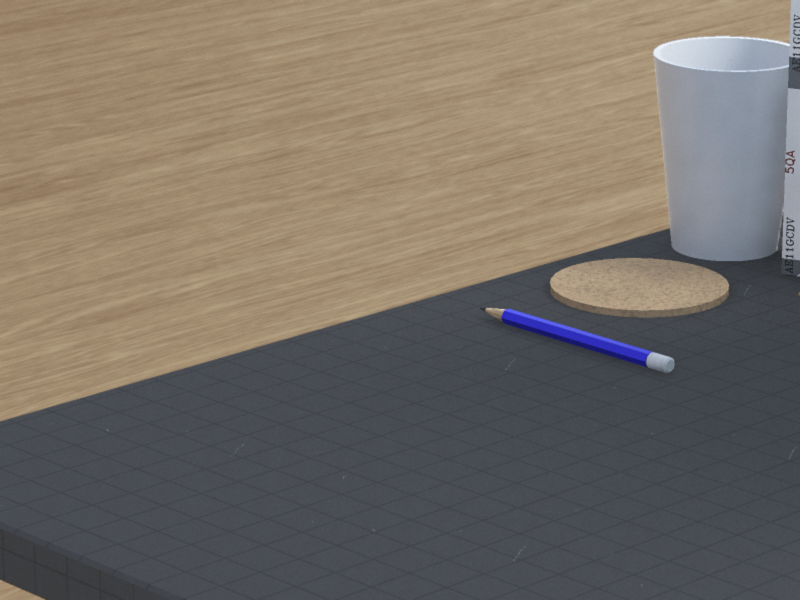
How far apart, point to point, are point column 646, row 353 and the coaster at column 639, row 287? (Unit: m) 0.13 m
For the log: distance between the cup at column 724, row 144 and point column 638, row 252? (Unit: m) 0.09 m
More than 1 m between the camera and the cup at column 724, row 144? yes
